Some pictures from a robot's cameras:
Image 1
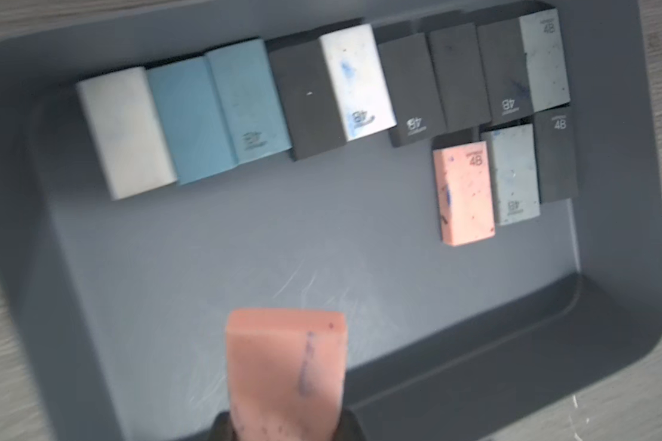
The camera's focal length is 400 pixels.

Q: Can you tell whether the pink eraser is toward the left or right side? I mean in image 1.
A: right
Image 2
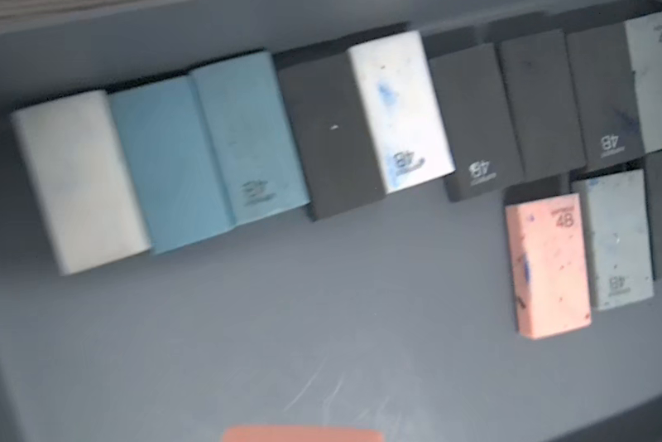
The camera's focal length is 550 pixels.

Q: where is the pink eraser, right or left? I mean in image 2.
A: right
